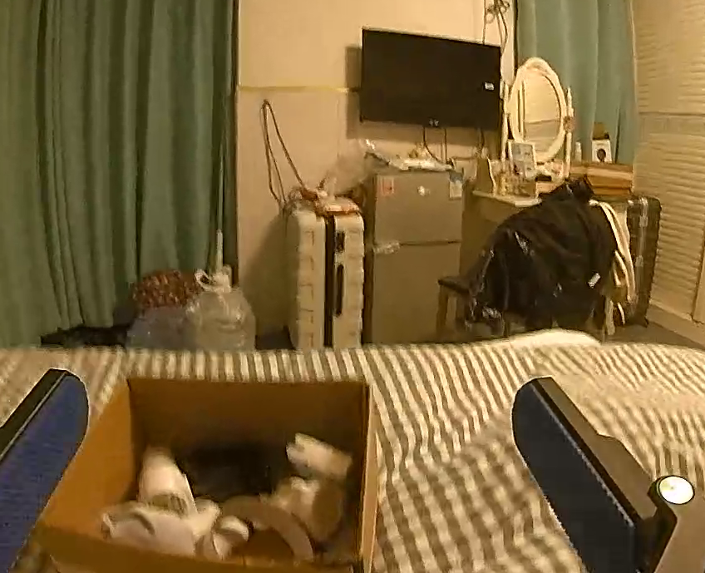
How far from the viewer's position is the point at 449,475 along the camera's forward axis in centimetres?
41.5

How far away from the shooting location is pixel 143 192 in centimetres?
216.5

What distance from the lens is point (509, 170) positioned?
2298mm

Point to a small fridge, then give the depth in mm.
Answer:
[410,243], 2055 mm

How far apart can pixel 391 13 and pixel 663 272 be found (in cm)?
198.1

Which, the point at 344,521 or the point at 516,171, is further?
the point at 516,171

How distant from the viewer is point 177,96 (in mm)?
2117

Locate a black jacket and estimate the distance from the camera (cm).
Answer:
(543, 259), 137.2 cm

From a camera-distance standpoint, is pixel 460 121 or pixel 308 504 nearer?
pixel 308 504

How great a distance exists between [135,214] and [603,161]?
2364 millimetres

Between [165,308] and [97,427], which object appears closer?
[97,427]

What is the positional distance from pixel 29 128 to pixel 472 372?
206.4cm

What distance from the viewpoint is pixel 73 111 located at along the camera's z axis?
194.3 cm

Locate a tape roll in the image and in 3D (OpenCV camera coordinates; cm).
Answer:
[282, 527], at (-4.9, 18.6, 36.1)

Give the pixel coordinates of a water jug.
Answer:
[219, 311]

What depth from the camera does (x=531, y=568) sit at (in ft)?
0.963

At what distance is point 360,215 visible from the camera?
2.074 m

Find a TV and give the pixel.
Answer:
[427, 78]

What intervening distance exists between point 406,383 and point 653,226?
2.319 metres

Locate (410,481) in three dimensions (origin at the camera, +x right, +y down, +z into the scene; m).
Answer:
(0.054, 0.174, 0.434)

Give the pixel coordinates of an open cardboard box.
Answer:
[211,572]

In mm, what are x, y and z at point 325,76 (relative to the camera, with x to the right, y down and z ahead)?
(-111, -939, 2165)

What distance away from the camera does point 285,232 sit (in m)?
2.304
